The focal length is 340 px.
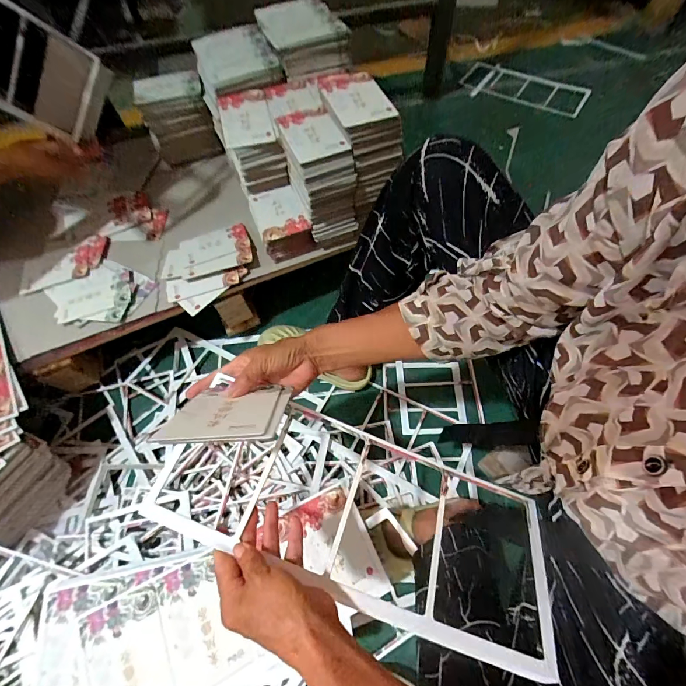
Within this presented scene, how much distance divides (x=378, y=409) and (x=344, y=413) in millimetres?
71

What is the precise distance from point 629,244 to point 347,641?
333 millimetres

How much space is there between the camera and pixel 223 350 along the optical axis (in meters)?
0.760

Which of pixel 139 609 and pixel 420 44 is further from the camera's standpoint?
pixel 420 44

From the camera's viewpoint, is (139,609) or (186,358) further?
(186,358)

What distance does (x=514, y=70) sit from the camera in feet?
3.806

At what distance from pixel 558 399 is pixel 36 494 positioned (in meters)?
0.806

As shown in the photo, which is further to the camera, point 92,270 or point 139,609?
point 92,270

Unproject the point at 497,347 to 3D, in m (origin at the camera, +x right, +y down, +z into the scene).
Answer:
(0.169, 0.005, 0.374)

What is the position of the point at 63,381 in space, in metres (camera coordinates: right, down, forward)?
(-0.572, 0.079, 0.700)

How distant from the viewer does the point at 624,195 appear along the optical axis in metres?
0.206

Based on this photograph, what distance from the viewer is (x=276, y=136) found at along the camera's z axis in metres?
0.615

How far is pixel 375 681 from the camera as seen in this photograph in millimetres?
229

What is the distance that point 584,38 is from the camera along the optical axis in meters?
1.190

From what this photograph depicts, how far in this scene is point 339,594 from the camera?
0.305 metres

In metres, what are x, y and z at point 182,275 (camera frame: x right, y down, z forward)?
(-0.311, -0.131, 0.661)

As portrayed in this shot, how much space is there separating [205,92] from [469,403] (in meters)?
0.819

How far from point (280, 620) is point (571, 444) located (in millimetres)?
270

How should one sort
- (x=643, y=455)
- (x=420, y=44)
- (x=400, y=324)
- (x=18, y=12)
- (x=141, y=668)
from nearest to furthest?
(x=643, y=455), (x=400, y=324), (x=141, y=668), (x=18, y=12), (x=420, y=44)

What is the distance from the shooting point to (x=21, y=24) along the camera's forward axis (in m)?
0.559

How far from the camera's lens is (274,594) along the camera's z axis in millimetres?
265

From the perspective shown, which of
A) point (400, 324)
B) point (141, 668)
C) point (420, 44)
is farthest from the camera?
point (420, 44)

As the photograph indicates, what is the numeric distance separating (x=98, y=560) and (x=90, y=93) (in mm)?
810
